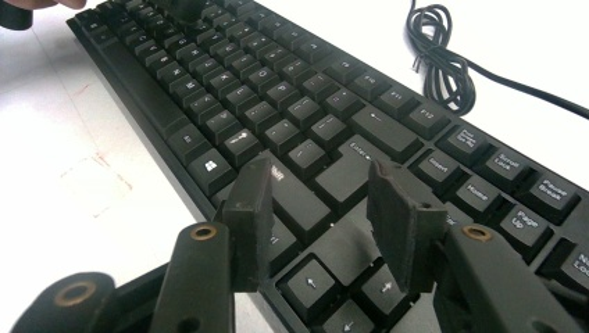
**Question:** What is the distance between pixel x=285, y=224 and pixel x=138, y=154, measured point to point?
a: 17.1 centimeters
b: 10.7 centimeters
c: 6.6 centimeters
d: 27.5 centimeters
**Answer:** b

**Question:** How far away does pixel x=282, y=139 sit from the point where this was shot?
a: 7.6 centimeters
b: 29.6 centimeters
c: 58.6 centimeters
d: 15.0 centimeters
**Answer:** d

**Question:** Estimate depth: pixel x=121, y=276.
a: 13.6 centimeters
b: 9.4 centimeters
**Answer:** a

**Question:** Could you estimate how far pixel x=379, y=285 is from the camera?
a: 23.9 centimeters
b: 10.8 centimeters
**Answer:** b

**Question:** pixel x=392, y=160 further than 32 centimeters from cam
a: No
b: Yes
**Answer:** a

